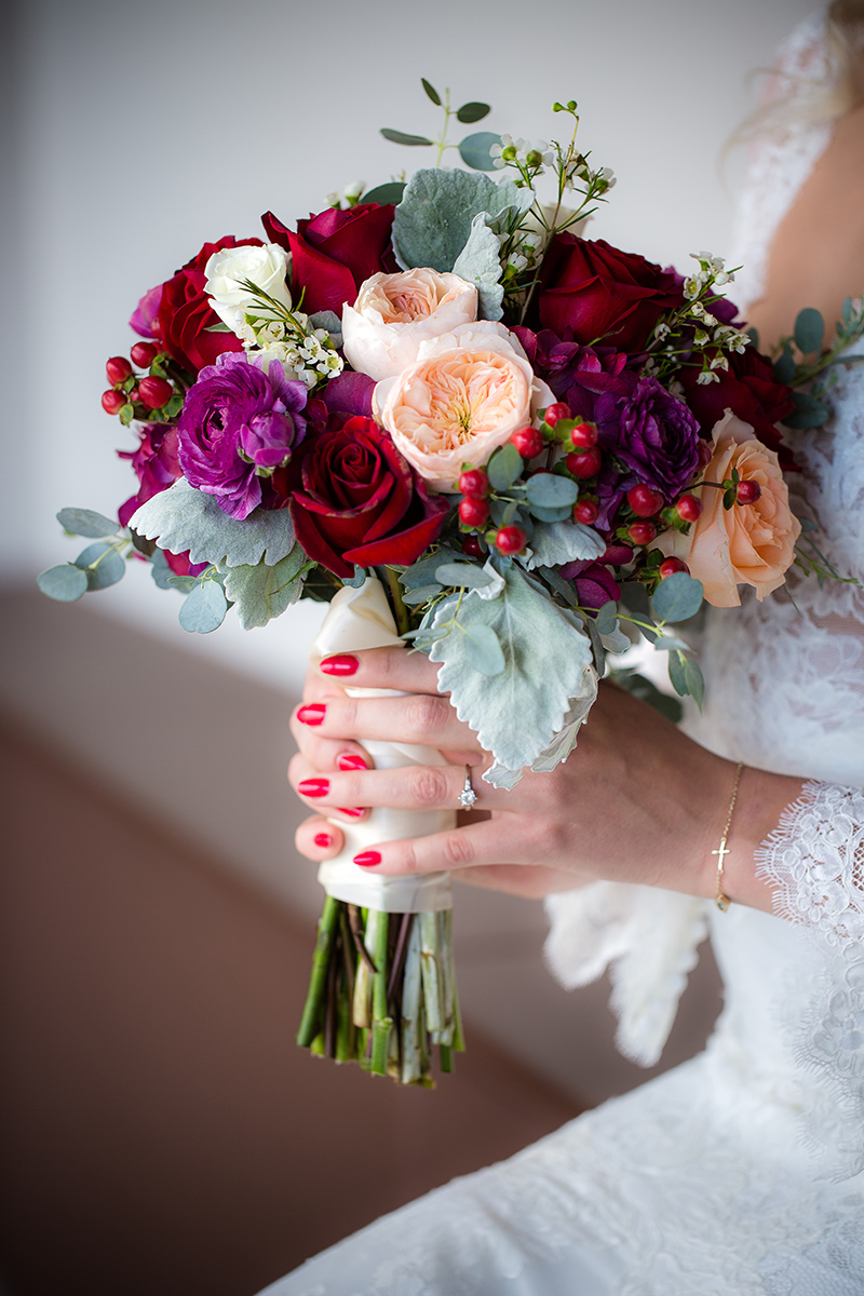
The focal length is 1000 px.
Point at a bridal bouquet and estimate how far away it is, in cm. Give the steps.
Pixel: (443, 486)
Opposite edges: (374, 1069), (482, 105)
Apparent size = sqrt((482 - 374)**2 + (1069 - 105)**2) = 970 px
Real size ~ 32.6 cm
Distance from the camera = focal length * real size / apparent size = 1000 * 32.6 / 970 = 33.6 cm
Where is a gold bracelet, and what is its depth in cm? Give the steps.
Pixel: (721, 848)
Opposite edges: (720, 912), (739, 760)
Apparent size = sqrt((739 - 720)**2 + (912 - 760)**2) = 153 px
Real size ~ 6.3 cm
Distance from the camera = focal length * real size / apparent size = 1000 * 6.3 / 153 = 41.2 cm
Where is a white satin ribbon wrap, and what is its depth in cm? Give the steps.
Pixel: (381, 823)
Opposite edges: (358, 590), (396, 912)
Apparent size = sqrt((396 - 358)**2 + (912 - 590)**2) = 324 px
Real size ~ 13.4 cm
Distance from the camera = focal length * real size / apparent size = 1000 * 13.4 / 324 = 41.4 cm
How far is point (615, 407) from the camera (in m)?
0.322
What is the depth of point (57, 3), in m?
0.526
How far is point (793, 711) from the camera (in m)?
0.431
